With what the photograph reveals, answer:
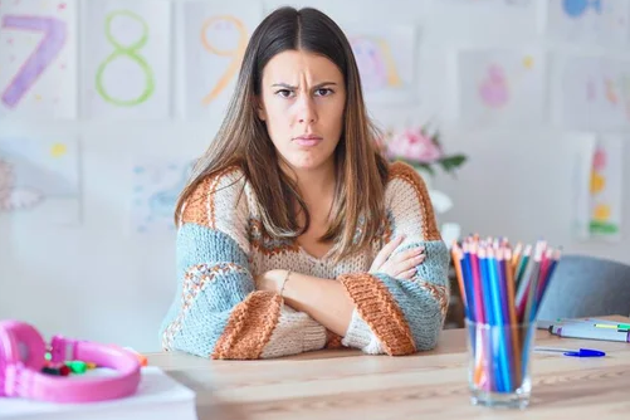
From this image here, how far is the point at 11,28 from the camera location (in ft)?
9.19

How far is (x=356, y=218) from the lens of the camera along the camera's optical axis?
176cm

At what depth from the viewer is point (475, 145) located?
3497 millimetres

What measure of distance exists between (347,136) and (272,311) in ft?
1.46

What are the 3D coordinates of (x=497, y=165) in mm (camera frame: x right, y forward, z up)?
(663, 3544, 162)

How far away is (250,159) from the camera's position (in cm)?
176

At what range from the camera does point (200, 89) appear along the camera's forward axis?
3.05m

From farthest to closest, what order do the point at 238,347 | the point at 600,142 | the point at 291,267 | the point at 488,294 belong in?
the point at 600,142
the point at 291,267
the point at 238,347
the point at 488,294

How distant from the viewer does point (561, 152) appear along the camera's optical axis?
3681 millimetres

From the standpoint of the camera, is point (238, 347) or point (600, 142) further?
point (600, 142)

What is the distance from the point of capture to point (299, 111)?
1.69 metres

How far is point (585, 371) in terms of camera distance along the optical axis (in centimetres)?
130

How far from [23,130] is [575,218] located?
2.07m

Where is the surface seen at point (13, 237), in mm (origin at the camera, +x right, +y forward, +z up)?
(-881, 2827, -79)

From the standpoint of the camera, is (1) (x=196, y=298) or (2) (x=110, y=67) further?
(2) (x=110, y=67)

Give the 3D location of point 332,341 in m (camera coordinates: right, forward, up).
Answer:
(0.03, 1.54, -0.21)

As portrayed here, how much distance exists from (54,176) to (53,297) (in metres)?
0.36

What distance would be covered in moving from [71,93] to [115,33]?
9.1 inches

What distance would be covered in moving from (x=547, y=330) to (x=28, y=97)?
178cm

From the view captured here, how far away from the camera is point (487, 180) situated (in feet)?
11.6

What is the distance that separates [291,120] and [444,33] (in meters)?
1.86

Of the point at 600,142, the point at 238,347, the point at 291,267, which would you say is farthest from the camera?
the point at 600,142
